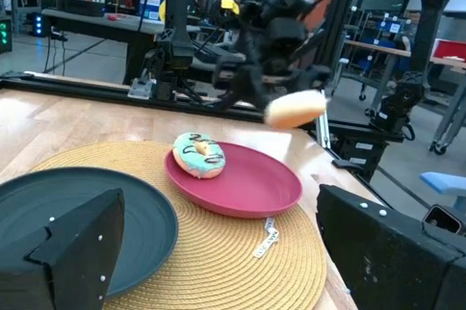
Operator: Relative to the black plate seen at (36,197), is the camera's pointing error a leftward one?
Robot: no
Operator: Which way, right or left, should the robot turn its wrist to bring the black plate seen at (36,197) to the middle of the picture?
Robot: left
